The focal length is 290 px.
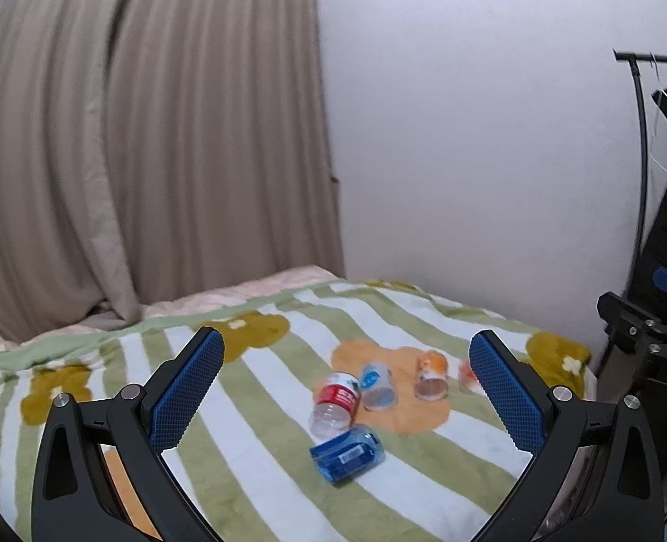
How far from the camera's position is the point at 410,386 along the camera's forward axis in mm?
498

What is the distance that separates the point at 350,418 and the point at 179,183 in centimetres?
98.8

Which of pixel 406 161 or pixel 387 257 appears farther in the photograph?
pixel 387 257

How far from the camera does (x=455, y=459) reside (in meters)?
0.33

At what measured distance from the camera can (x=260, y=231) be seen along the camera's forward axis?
119.7 centimetres

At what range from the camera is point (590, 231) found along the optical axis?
0.52 meters

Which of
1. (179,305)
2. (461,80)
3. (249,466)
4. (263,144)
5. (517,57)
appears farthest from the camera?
(263,144)

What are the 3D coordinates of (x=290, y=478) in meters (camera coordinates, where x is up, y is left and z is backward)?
(-0.295, 0.064, -0.337)

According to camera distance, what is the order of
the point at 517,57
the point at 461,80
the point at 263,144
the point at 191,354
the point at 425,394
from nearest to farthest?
the point at 191,354
the point at 425,394
the point at 517,57
the point at 461,80
the point at 263,144

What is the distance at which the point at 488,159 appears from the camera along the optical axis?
2.335 ft

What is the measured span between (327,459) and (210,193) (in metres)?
1.02

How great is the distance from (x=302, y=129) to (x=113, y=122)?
82.0cm

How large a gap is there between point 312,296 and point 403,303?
1.003 ft

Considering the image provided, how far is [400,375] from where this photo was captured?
1.731 ft

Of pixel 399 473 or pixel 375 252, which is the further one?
pixel 375 252

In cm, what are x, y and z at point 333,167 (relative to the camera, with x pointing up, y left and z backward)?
(46.7, 0.5, -126.5)

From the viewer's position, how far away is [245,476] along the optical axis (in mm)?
338

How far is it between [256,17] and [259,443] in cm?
152.6

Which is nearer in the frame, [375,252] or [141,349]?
[141,349]

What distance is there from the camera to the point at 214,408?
479 millimetres

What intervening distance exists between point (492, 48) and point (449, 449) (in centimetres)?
97.2

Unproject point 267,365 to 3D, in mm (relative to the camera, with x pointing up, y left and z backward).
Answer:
(-200, 140, -585)

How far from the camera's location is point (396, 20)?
769 millimetres
